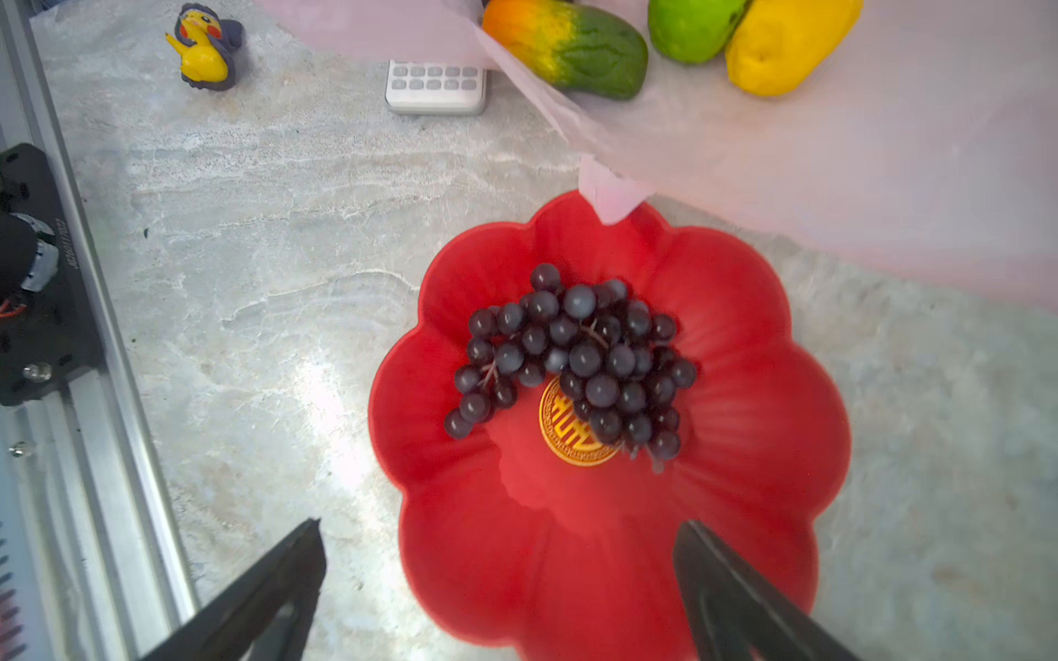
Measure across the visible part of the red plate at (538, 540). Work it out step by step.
Physical size ≈ 24.0 cm
Edges: (395, 484), (828, 376)
Size in pixels = √((828 - 395)² + (484 - 376)²) = 446 px
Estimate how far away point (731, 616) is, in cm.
7.4
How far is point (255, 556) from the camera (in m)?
0.24
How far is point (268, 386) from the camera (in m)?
0.27
